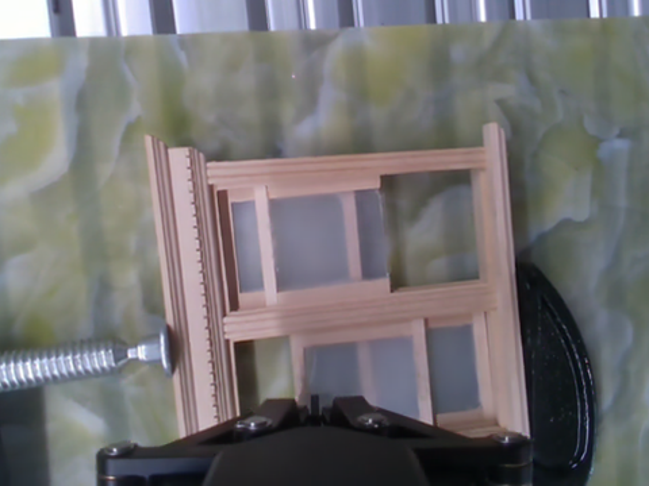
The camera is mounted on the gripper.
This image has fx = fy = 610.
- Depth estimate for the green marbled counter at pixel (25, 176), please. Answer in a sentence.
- The photo places the green marbled counter at pixel (25, 176) at a depth of 0.250 m.
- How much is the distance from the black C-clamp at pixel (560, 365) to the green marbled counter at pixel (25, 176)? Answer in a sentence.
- The Euclidean distance from the black C-clamp at pixel (560, 365) to the green marbled counter at pixel (25, 176) measures 0.243 m.
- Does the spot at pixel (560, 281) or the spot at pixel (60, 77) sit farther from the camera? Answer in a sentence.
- Of the spot at pixel (560, 281) and the spot at pixel (60, 77), the one sitting further away is the spot at pixel (560, 281).
